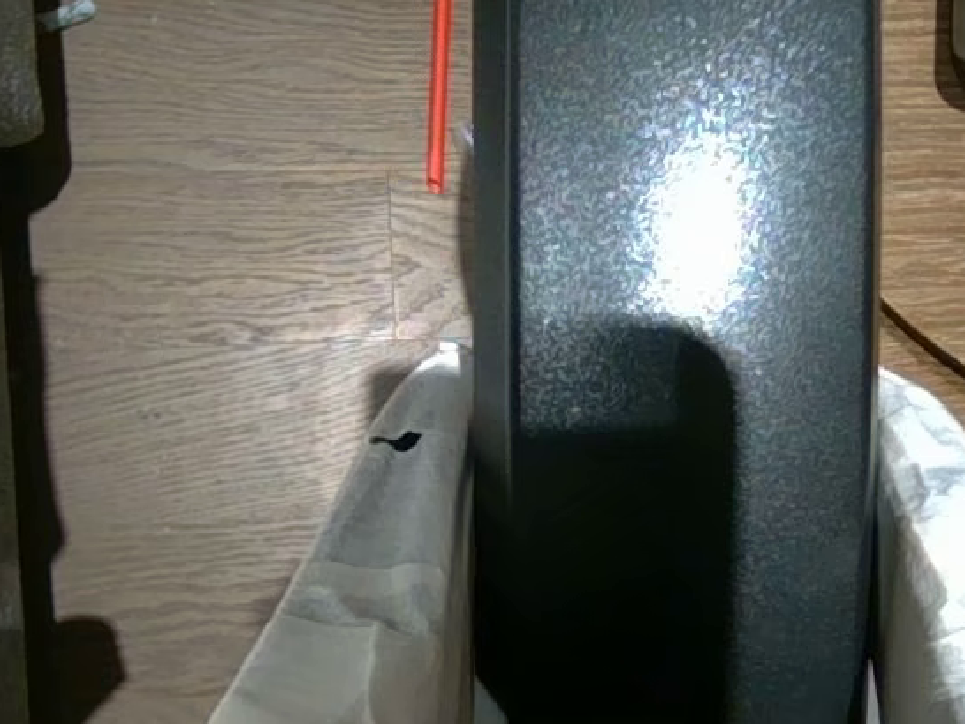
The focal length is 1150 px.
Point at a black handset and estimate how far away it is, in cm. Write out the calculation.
Location: (668, 152)
Opposite edges: (474, 415), (872, 415)
Span in pixels = 872 - 474 = 398 px
Physical span ~ 3.1 cm
Depth = focal length * physical span / span in pixels = 1150 * 3.1 / 398 = 9.0 cm
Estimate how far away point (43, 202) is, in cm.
86.2
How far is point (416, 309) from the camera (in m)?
0.90
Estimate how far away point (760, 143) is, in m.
0.09
